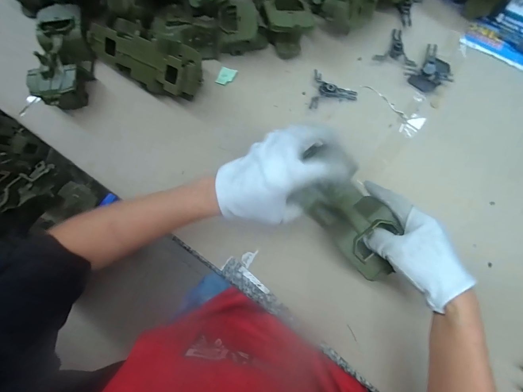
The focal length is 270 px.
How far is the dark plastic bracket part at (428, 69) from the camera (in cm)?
45.3
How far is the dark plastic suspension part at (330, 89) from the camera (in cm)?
45.2
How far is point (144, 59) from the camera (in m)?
0.404
